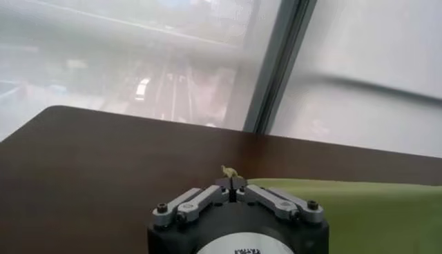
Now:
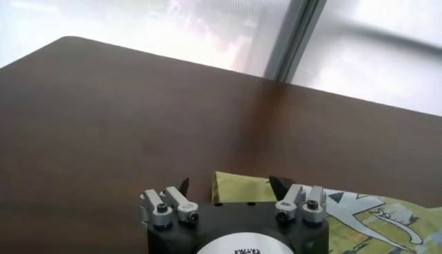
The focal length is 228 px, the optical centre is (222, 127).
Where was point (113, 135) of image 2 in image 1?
[101, 211]
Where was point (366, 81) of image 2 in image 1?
[336, 119]
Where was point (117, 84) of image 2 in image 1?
[103, 153]
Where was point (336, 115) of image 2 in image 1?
[310, 161]
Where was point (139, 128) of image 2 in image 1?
[126, 200]
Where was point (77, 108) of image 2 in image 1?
[65, 185]
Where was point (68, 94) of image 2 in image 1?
[55, 170]
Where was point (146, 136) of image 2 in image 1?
[133, 208]
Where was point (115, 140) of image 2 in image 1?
[104, 216]
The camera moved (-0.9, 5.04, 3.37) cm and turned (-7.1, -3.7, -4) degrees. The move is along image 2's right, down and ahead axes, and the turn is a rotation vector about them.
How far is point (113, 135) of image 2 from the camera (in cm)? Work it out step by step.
Same point in image 1: (101, 211)
Lens distortion: small
With the camera's turn undone = (101, 211) rotated by (7.1, 3.7, 4) degrees = (119, 171)
Parallax in y = 171 - 135 = 36 px
Pixels from centre = 171 - 127 = 44 px
Depth = (focal length × move down - pixels from centre × move ahead) / parallax = (228 × 5.04 - 44 × 3.37) / 36 = (1149.12 - 148.28) / 36 = 1000.84 / 36 = 27.8 cm
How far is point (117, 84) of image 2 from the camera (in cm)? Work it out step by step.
Same point in image 1: (103, 153)
Lens distortion: small
With the camera's turn undone = (103, 153) rotated by (7.1, 3.7, 4) degrees = (121, 117)
Parallax in y = 117 - 84 = 33 px
Pixels from centre = 117 - 127 = -10 px
Depth = (focal length × move down - pixels from centre × move ahead) / parallax = (228 × 5.04 - (-10) × 3.37) / 33 = (1149.12 - (-33.7)) / 33 = 1182.82 / 33 = 35.8 cm
